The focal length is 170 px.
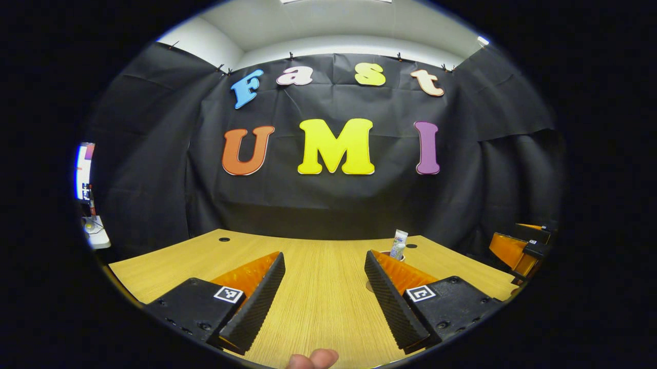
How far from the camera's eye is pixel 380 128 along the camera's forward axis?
648mm

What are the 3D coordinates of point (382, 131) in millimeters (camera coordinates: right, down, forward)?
(236, -278, 649)

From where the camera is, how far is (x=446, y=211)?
635mm

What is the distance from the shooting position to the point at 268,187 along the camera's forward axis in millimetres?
695

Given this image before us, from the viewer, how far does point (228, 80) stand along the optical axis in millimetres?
664

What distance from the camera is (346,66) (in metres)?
0.656

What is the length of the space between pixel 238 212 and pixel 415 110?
1003 mm

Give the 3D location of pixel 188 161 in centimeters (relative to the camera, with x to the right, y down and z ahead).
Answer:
(-77.5, -16.9, 66.3)

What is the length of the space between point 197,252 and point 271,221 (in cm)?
37.9

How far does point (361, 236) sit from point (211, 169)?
2.657ft

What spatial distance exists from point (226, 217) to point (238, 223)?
0.257 feet

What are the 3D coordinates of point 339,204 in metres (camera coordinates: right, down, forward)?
(0.048, 0.076, 0.662)

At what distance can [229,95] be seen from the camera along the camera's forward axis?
672mm

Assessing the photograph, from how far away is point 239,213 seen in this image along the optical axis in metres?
0.688

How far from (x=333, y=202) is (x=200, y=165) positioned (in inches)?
28.62

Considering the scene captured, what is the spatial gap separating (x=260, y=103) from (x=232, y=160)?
0.361m

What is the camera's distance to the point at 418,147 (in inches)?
25.51

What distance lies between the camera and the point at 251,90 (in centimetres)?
68.2
